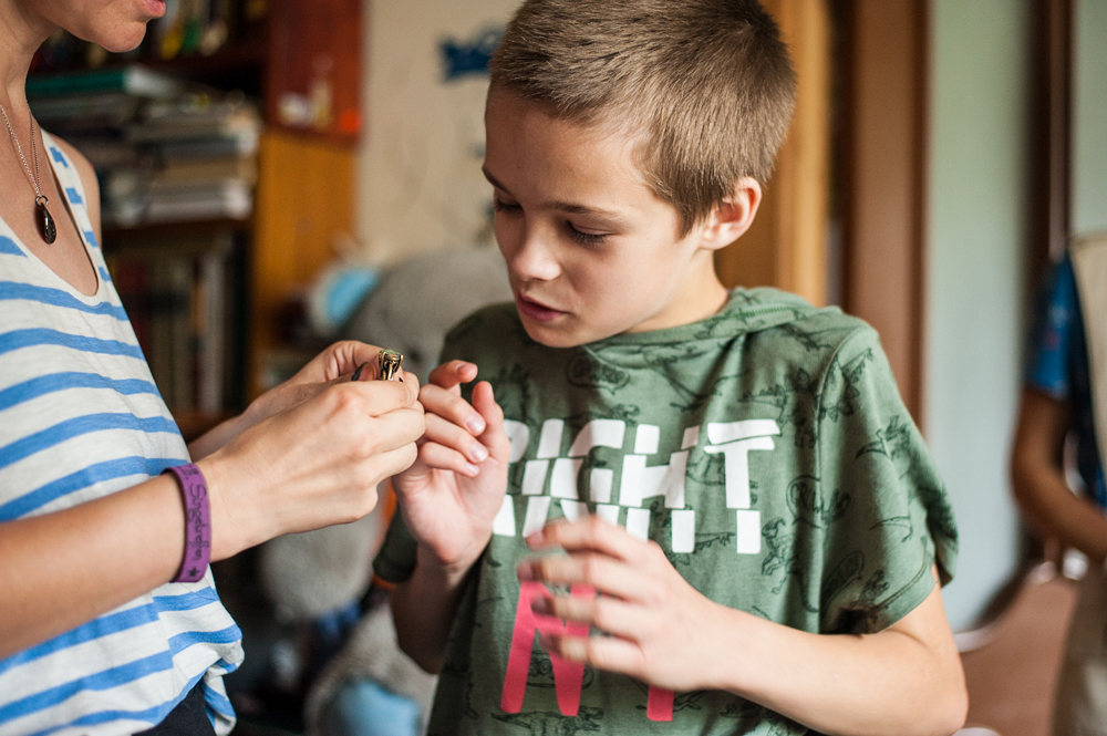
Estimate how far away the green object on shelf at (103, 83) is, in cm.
191.5
